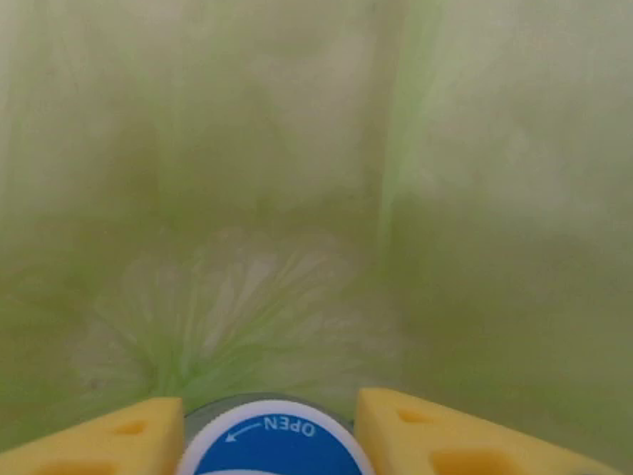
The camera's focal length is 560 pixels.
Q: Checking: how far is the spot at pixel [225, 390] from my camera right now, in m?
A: 0.293
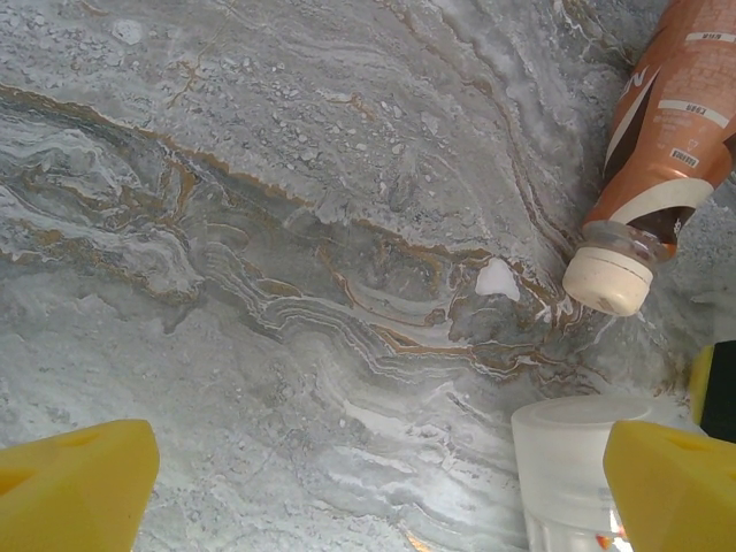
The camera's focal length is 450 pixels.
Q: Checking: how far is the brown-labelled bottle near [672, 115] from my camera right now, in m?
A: 0.179
